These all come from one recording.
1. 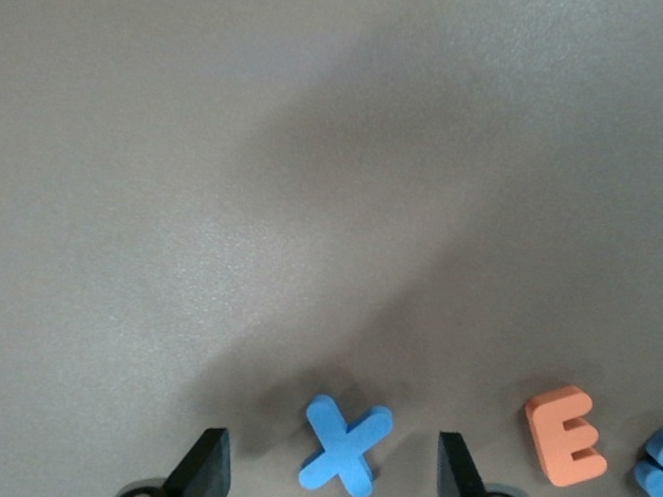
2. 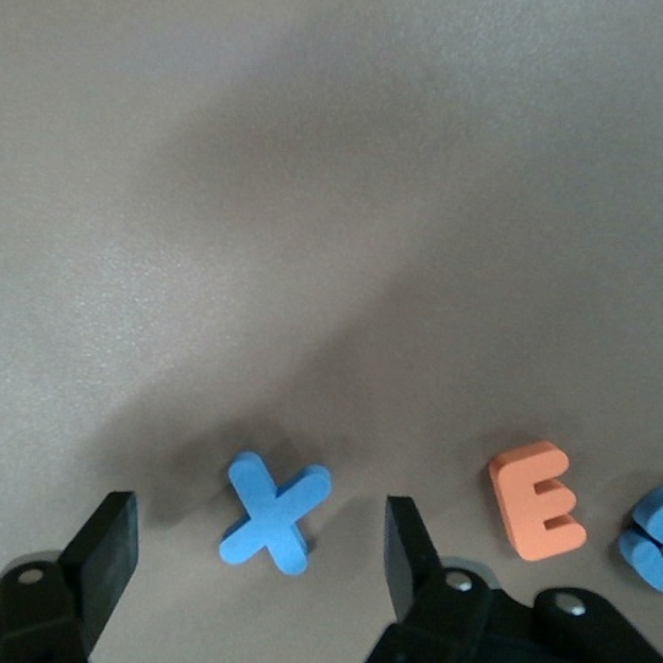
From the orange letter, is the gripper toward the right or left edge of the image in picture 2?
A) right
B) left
B
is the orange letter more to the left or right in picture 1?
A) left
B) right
B
